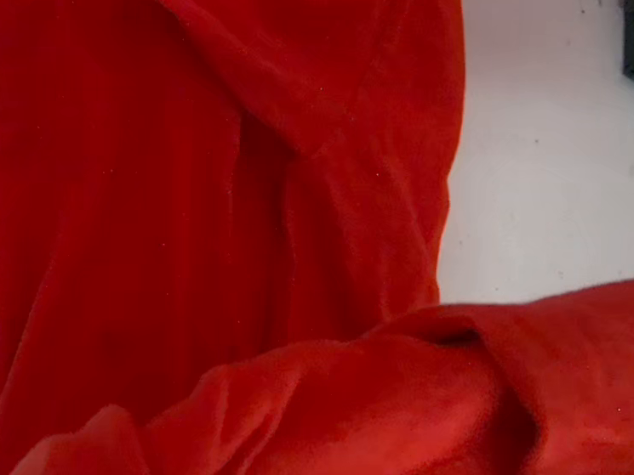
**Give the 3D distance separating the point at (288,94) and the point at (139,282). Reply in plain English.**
The segment joining the point at (288,94) and the point at (139,282) has a length of 10.0 centimetres.

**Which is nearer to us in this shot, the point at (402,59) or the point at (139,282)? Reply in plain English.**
In this photo, of the point at (402,59) and the point at (139,282), the one closer to the camera is the point at (139,282).

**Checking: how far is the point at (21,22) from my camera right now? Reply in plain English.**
From where the picture was taken, the point at (21,22) is about 19.8 centimetres away.

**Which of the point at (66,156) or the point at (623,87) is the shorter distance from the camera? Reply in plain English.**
Comparing how far the point at (66,156) and the point at (623,87) are from the camera, the nearer is the point at (66,156).

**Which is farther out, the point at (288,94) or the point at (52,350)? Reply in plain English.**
Of the pair the point at (288,94) and the point at (52,350), the one farther out is the point at (288,94).

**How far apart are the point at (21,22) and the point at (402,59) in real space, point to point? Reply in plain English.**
As the crow flies, the point at (21,22) to the point at (402,59) is 18.2 centimetres.

